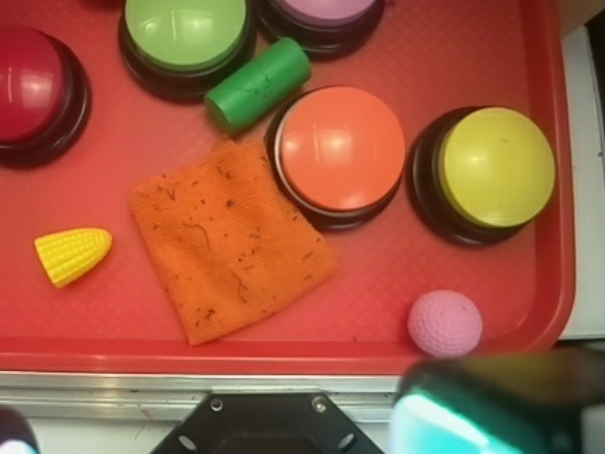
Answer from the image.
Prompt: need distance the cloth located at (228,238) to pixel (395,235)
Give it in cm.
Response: about 11.0 cm

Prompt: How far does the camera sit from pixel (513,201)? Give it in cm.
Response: about 29.0 cm

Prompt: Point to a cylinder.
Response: (260,83)

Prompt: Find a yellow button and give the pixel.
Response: (496,166)

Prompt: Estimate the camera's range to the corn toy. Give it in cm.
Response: about 24.4 cm

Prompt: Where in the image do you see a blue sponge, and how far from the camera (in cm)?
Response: not found

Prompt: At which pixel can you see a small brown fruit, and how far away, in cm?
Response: not found

